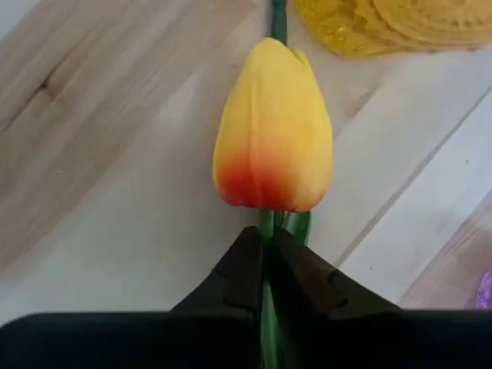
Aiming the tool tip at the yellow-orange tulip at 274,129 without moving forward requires 0.001 m right and 0.039 m up.
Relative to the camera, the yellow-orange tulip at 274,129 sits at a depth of 0.089 m.
